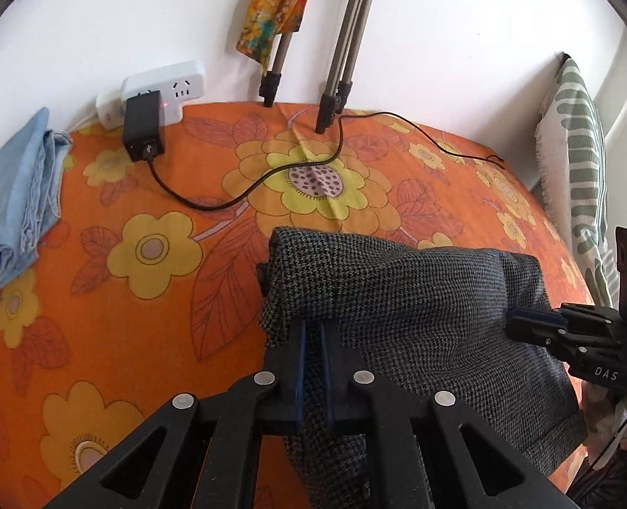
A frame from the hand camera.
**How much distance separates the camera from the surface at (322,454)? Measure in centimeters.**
8.6 cm

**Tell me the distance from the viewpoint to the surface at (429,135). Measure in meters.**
0.415 m

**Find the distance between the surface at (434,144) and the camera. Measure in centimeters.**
39.3 cm

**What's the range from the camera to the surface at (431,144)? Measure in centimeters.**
38.7 cm

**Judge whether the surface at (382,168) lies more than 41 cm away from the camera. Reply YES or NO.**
NO

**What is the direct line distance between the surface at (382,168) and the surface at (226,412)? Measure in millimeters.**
288 mm

